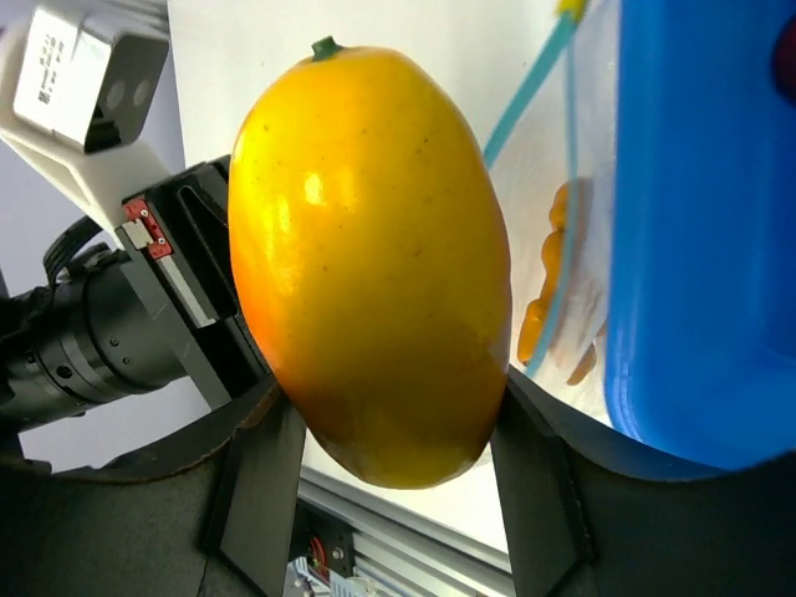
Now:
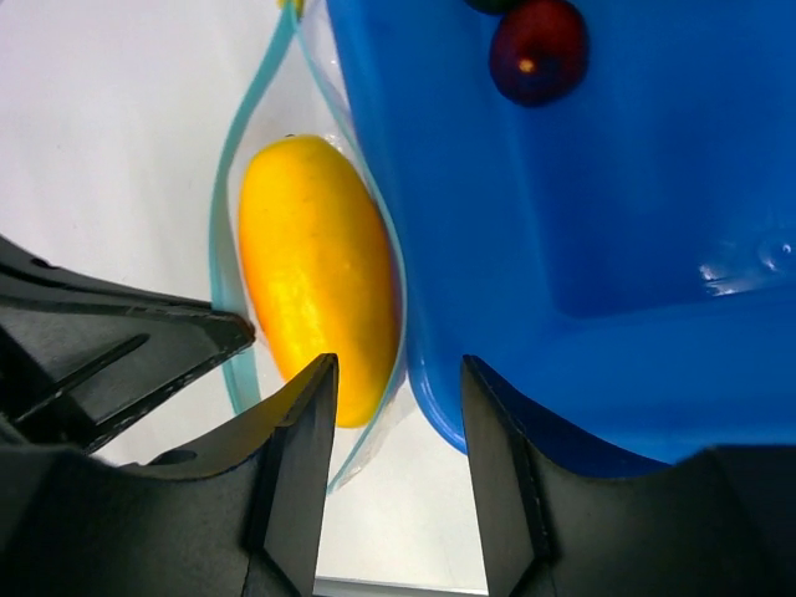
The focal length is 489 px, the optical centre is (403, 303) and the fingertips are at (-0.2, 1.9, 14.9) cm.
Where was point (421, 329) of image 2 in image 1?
[630, 320]
